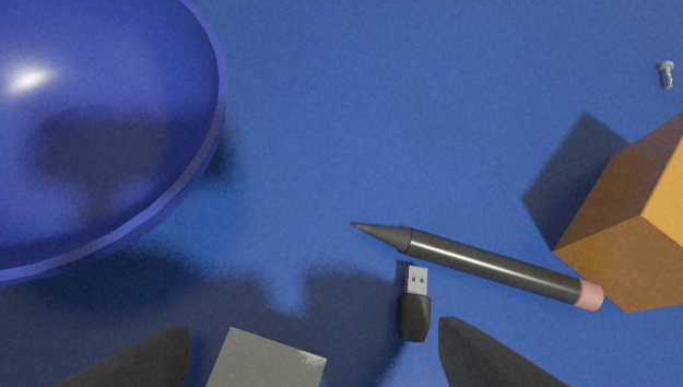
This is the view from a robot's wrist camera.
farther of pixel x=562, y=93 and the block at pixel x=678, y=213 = Pixel x=562, y=93.
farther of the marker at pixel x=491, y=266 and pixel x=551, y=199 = Pixel x=551, y=199.
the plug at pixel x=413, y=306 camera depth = 16 cm.
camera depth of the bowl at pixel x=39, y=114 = 18 cm.
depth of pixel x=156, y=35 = 18 cm.
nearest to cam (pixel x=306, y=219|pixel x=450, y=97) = Pixel x=306, y=219.
